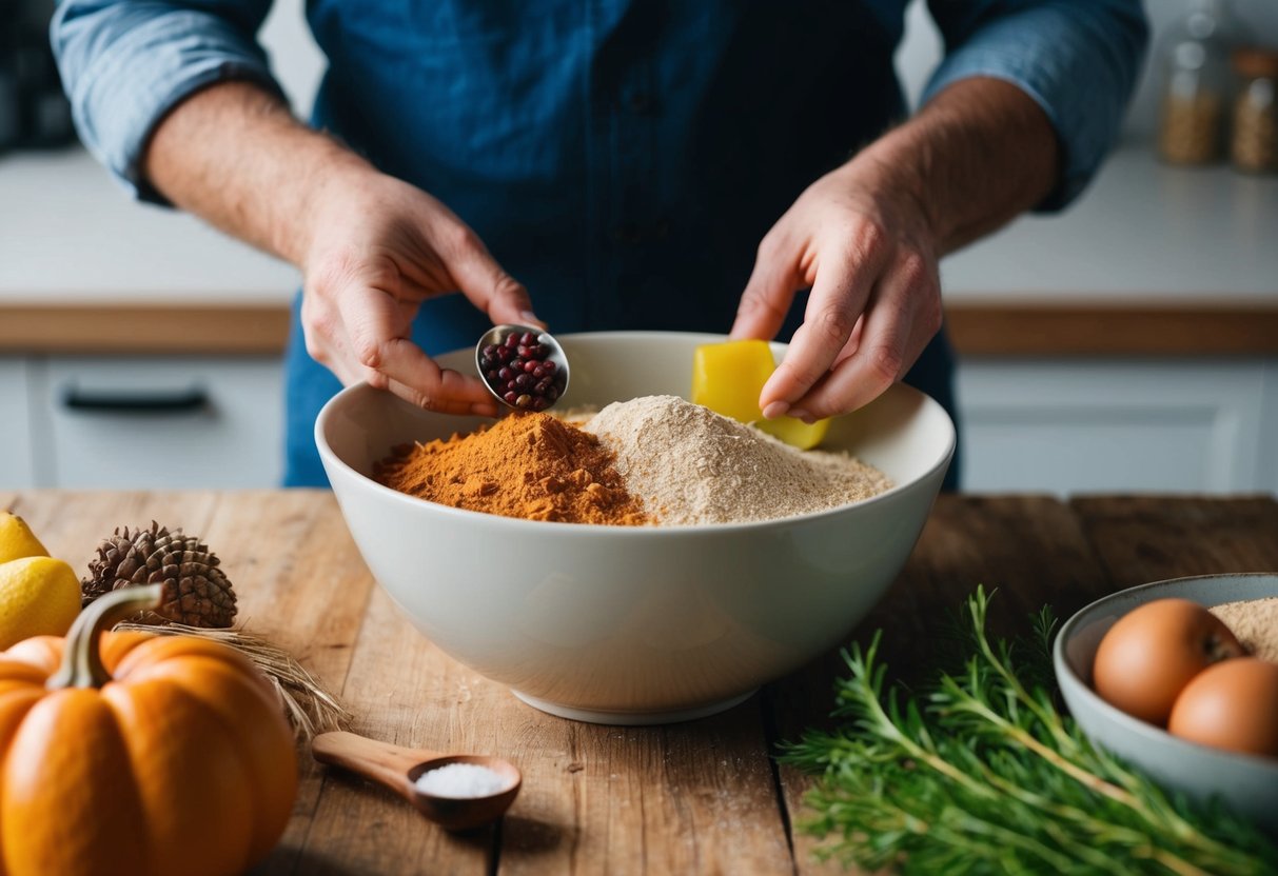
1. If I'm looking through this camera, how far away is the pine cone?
It's about 1001 millimetres away.
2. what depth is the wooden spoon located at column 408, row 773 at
Looks like 880 millimetres.
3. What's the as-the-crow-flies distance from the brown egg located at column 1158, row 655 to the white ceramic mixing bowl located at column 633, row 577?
Best guess: 220 millimetres.
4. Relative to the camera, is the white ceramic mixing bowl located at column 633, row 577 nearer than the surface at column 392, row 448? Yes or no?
Yes
